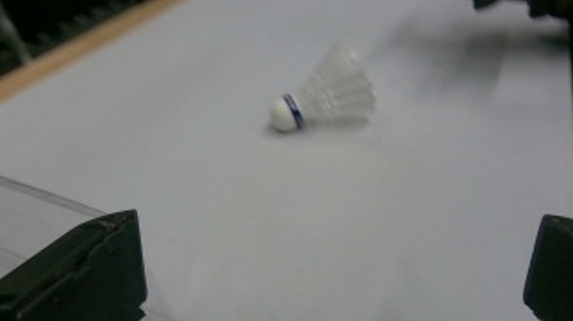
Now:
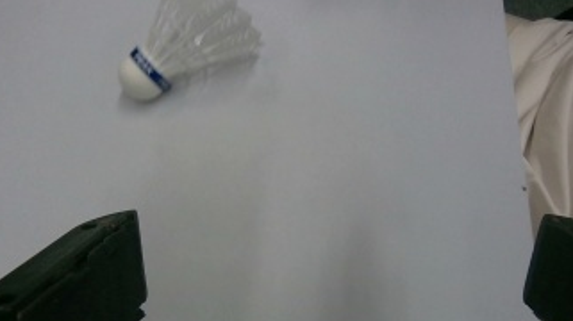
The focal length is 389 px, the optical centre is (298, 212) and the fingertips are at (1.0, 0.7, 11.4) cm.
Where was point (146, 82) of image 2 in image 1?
[289, 116]
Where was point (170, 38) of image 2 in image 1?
[312, 89]
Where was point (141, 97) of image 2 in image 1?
[281, 127]
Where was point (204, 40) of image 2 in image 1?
[335, 95]
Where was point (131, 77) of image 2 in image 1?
[279, 111]
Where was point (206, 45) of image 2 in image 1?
[336, 100]
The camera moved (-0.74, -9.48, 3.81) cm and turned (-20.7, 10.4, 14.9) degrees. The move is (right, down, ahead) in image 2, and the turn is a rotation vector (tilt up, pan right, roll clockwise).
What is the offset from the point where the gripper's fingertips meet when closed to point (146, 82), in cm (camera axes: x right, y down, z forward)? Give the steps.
In image 1: (289, 116)
Lens distortion: small
With the camera's turn undone = (289, 116) rotated by (20.7, -10.4, -14.9) degrees = (158, -43)
Disparity in y = -43 - 82 = -125 px
Pixels from centre = -43 - 212 = -255 px
Depth = (focal length * move down - pixels from centre * move ahead) / disparity = (389 * (-9.48) - (-255) * 3.81) / (-125) = (-3687.72 - (-971.55)) / (-125) = -2716.17 / (-125) = 21.7 cm
Right of the camera = (x - centre x) * depth / focal length = (146 - 298) * 21.7 / 389 = -8.5 cm
Down from the camera = (y - centre y) * depth / focal length = (82 - 212) * 21.7 / 389 = -7.3 cm
Offset = (right, down, depth) - fingertips = (-8.5, -7.3, 21.7) - (1.0, 0.7, 11.4) = (-9.5, -8.0, 10.3) cm
If I closed now, would that point be between the fingertips? no
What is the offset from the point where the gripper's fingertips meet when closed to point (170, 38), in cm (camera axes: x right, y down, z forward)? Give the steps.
In image 1: (312, 89)
Lens distortion: small
With the camera's turn undone = (312, 89) rotated by (20.7, -10.4, -14.9) degrees = (175, -87)
Disparity in y = -87 - 38 = -125 px
Pixels from centre = -87 - 212 = -299 px
Depth = (focal length * move down - pixels from centre * move ahead) / disparity = (389 * (-9.48) - (-299) * 3.81) / (-125) = (-3687.72 - (-1139.19)) / (-125) = -2548.53 / (-125) = 20.4 cm
Right of the camera = (x - centre x) * depth / focal length = (170 - 298) * 20.4 / 389 = -6.7 cm
Down from the camera = (y - centre y) * depth / focal length = (38 - 212) * 20.4 / 389 = -9.1 cm
Offset = (right, down, depth) - fingertips = (-6.7, -9.1, 20.4) - (1.0, 0.7, 11.4) = (-7.7, -9.8, 9.0) cm
If I closed now, would that point be between the fingertips? no
